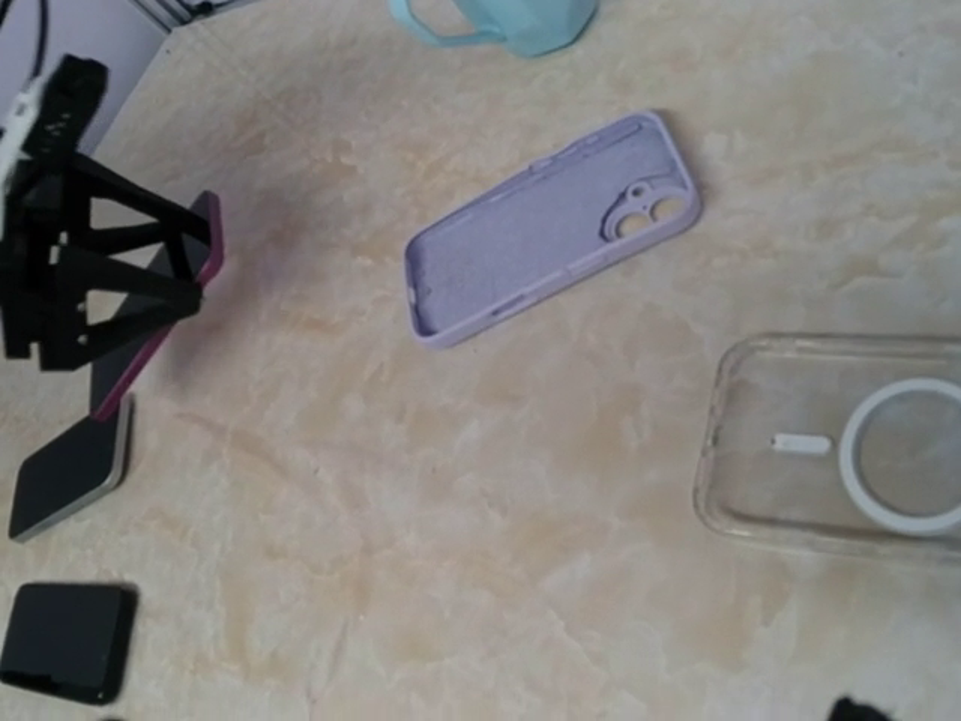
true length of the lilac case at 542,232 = 0.154 meters
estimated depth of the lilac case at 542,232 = 0.367 meters
